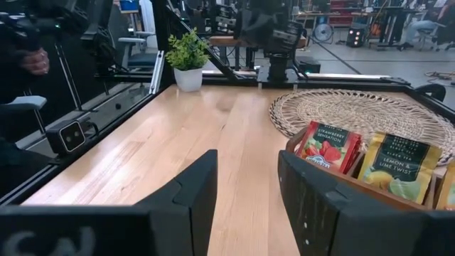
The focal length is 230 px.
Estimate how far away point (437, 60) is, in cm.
390.0
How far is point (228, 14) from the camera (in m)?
0.475
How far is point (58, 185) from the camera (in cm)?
33.6
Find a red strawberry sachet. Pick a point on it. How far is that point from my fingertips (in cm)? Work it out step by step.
Where the fingertips would meet: pixel (248, 167), depth ≈ 10.9 cm
Red strawberry sachet: pixel (330, 144), depth ≈ 31.4 cm
Ahead = object depth - fingertip depth = 31.4 - 10.9 = 20.5 cm
Right of the fingertips ≈ 13.2 cm
Down from the fingertips ≈ 0.4 cm
Total distance = sqrt(ahead^2 + right^2 + down^2) = sqrt(20.5^2 + 13.2^2 + 0.4^2) = 24.4 cm
